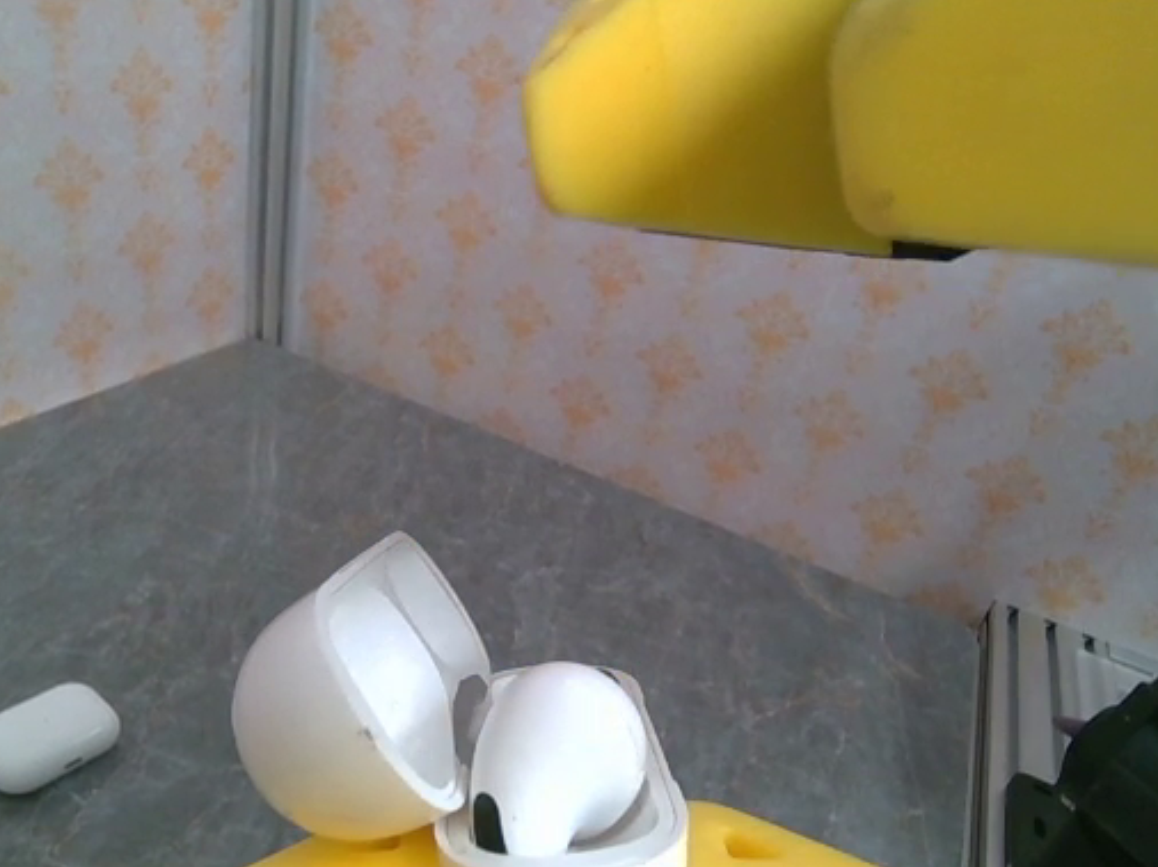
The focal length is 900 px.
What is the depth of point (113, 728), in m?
0.434
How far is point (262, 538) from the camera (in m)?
0.606
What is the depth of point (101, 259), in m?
0.720
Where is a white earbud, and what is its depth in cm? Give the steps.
Location: (559, 744)
Endpoints: (552, 853), (566, 664)
Span in the image = √((566 − 552)² + (853 − 664)²) = 190 px
Physical span ≈ 1.6 cm
Depth = focal length × physical span / span in the image = 900 × 1.6 / 190 = 7.6 cm
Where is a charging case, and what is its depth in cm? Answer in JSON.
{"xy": [367, 691], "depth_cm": 6.7}
